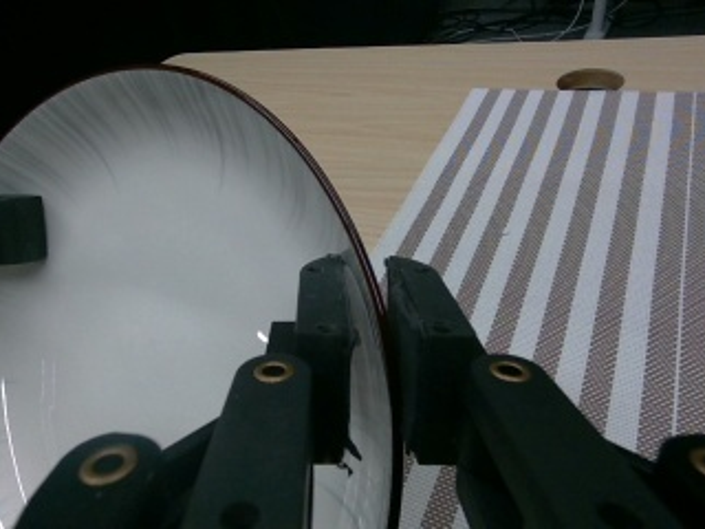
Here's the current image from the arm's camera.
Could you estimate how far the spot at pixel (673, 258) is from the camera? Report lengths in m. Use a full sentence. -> In this image, the depth of the spot at pixel (673, 258) is roughly 0.262 meters.
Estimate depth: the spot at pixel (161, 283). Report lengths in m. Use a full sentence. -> The camera sees the spot at pixel (161, 283) at a depth of 0.156 meters.
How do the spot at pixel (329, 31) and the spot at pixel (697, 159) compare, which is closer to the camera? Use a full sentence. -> Between the spot at pixel (329, 31) and the spot at pixel (697, 159), the one closer to the camera is the spot at pixel (697, 159).
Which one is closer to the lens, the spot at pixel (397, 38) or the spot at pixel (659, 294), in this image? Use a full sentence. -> Of the spot at pixel (397, 38) and the spot at pixel (659, 294), nearest the camera position is the spot at pixel (659, 294).
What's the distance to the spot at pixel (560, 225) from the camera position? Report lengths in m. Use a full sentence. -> In camera coordinates, the spot at pixel (560, 225) has a depth of 0.293 meters.
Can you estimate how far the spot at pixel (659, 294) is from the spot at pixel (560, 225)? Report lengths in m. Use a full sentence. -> As the crow flies, the spot at pixel (560, 225) to the spot at pixel (659, 294) is 0.066 meters.
